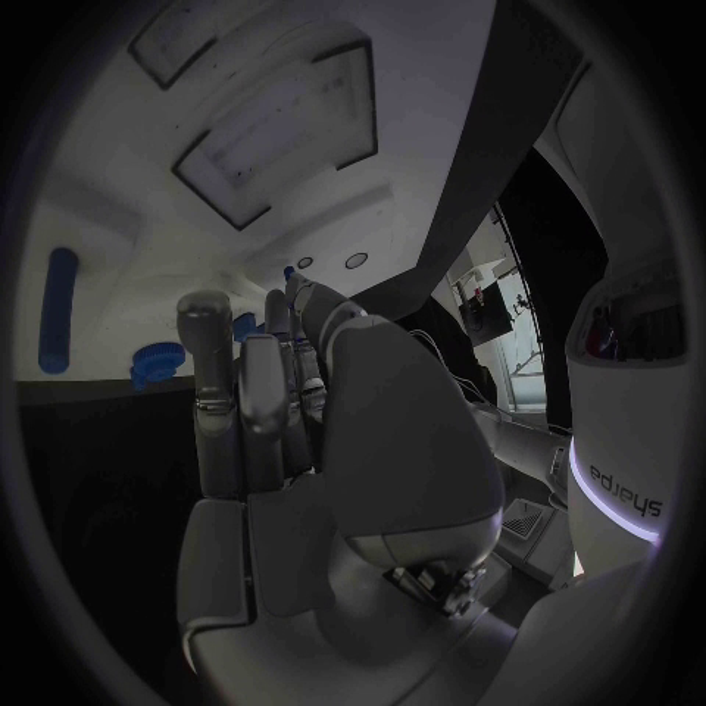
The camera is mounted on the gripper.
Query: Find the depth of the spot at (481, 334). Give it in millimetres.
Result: It's roughly 1555 mm from the lens.
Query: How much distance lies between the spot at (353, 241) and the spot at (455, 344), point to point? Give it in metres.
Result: 1.474 m
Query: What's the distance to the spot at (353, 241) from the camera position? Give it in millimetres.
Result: It's about 148 mm away.
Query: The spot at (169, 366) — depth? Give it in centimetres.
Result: 16.4 cm or so.
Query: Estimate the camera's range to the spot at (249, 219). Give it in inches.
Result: Approximately 2.9 in.
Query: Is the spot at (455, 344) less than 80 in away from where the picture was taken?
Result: Yes.
